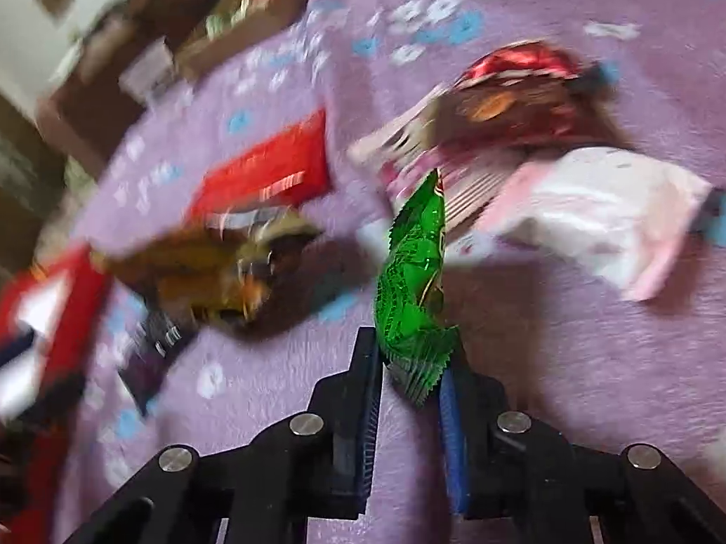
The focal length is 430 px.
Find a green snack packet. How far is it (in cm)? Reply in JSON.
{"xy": [418, 347], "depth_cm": 9.6}
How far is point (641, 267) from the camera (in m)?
0.10
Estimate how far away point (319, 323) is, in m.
0.16
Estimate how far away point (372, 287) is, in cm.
16.0
